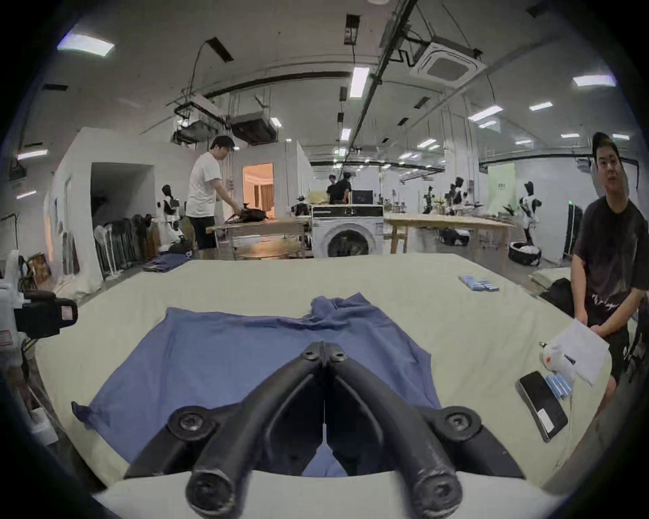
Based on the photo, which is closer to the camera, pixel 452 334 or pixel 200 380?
pixel 200 380

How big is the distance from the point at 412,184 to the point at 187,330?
338.68 inches

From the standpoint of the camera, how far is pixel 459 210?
3.48 m

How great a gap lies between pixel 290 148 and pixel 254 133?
1391 mm

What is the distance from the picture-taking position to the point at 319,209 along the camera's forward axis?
148.4cm

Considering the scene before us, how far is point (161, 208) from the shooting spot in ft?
8.87

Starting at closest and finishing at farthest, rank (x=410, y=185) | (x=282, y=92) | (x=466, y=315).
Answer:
(x=466, y=315) → (x=282, y=92) → (x=410, y=185)

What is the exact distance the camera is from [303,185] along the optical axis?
6.84 meters

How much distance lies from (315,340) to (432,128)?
8818 mm

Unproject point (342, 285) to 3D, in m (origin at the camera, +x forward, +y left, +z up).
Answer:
(0.687, -0.066, -0.094)

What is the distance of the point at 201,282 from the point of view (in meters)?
0.71

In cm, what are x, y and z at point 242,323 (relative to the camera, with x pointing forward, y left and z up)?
(43.4, 20.4, -15.9)

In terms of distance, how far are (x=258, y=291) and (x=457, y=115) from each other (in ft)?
25.83

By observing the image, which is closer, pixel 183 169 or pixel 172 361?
pixel 172 361

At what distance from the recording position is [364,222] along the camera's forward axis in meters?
1.49

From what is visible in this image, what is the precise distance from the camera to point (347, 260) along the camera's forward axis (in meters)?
1.01

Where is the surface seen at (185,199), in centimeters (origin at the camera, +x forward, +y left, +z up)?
(450.6, 406.4, 176.9)

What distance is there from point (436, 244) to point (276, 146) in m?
5.71

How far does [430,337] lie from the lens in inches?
14.71

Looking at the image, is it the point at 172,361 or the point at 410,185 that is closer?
the point at 172,361

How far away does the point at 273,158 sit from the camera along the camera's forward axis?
5.72 metres

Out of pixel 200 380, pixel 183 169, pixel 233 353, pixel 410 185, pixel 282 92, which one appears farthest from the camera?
pixel 410 185

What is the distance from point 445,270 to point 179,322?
1053 millimetres
